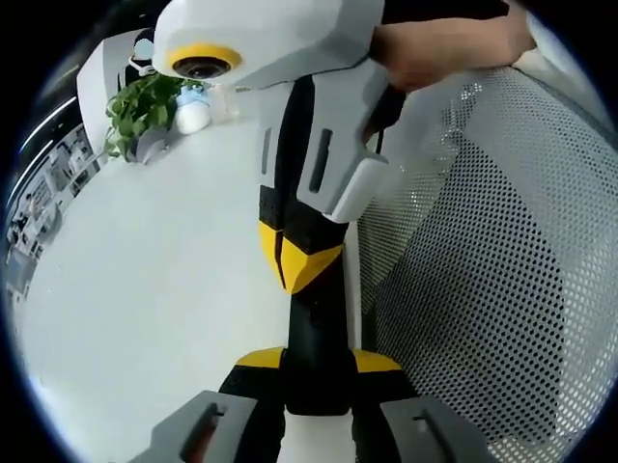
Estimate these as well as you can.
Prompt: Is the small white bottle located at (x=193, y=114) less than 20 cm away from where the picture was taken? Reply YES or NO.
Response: NO

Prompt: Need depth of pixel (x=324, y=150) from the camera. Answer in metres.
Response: 0.07

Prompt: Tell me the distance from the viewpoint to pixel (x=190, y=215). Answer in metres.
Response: 0.22

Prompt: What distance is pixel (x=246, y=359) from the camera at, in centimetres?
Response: 9

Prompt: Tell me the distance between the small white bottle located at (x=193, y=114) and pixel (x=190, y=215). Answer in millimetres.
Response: 424

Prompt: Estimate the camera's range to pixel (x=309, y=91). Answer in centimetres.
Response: 7

